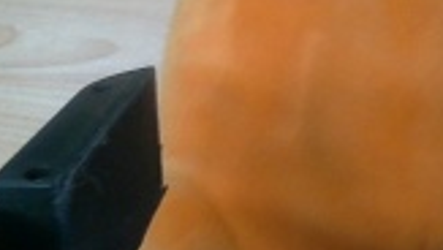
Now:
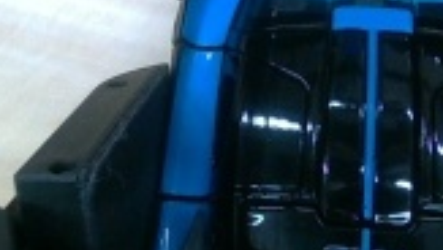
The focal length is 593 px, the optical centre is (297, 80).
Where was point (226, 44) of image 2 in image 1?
moved
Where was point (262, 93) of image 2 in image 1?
moved
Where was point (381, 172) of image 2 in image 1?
moved
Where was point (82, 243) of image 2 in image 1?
on the gripper
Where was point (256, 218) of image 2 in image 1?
moved
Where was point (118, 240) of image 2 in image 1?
on the gripper
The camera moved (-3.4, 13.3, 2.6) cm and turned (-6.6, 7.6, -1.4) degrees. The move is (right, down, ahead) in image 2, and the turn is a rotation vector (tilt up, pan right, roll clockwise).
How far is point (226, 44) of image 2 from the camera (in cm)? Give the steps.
Match in image 1: it moved, so can't triangulate
Depth by eye ≈ 8.3 cm
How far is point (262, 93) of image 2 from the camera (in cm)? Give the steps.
Match in image 1: it moved, so can't triangulate
Depth by eye ≈ 8.1 cm
